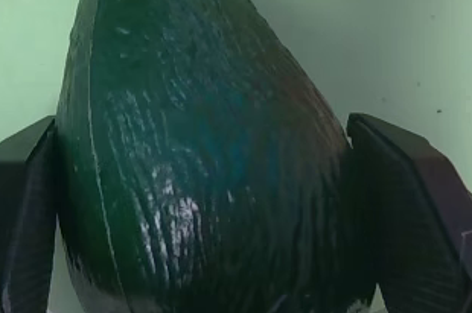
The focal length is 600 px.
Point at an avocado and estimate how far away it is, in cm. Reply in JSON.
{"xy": [200, 177], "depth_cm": 9.7}
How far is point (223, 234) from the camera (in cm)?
9.6
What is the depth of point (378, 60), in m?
0.15
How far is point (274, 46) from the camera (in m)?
0.11
